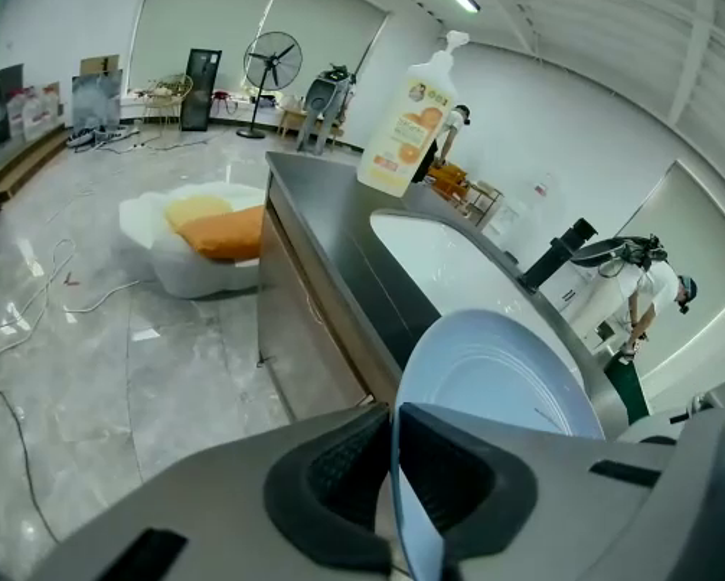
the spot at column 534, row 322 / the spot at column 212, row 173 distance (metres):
2.307
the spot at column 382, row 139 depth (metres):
0.317
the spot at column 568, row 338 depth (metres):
0.331
